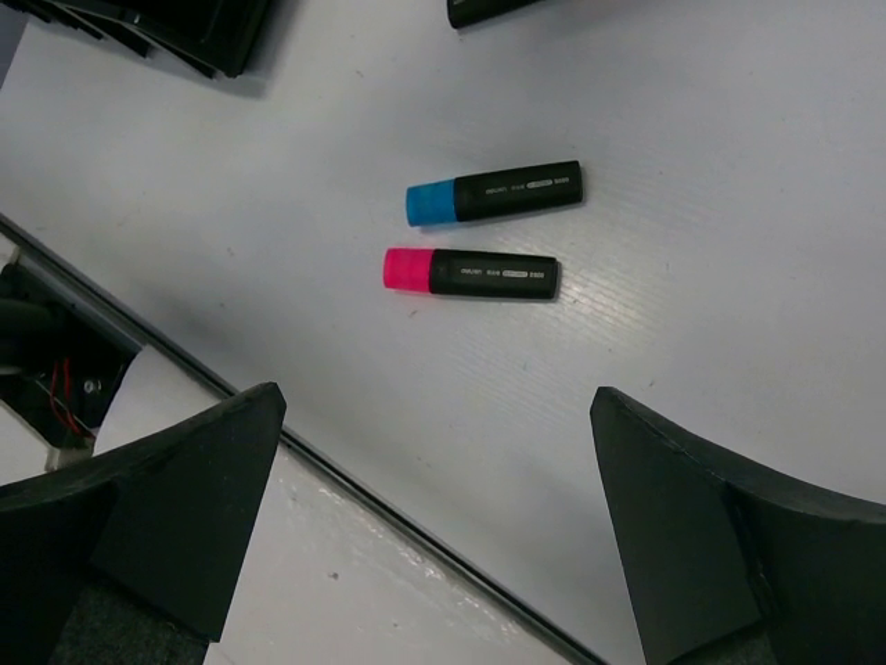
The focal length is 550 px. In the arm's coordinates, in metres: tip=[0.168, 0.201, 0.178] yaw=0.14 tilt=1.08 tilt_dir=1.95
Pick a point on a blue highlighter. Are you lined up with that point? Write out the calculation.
Blue highlighter: pixel (492, 194)
Spot straight below the gripper: (570, 405)
Offset right in the image ≈ -0.037 m
Offset up in the image ≈ 0.118 m
Image right, in the arm's axes = (cos(yaw), sin(yaw)) = (cos(0.14), sin(0.14)) = (0.990, 0.140)
Image up, in the arm's axes = (-sin(yaw), cos(yaw)) = (-0.140, 0.990)
Move = offset right × image right + offset up × image up = -0.037 × (0.990, 0.140) + 0.118 × (-0.140, 0.990) = (-0.053, 0.112) m
Target = tip + move = (0.168, 0.201) + (-0.053, 0.112) = (0.115, 0.313) m
Length of the move = √((-0.053)² + 0.112²) = 0.124 m
Lined up (within 0.02 m)? 0.124 ≥ 0.02, so no
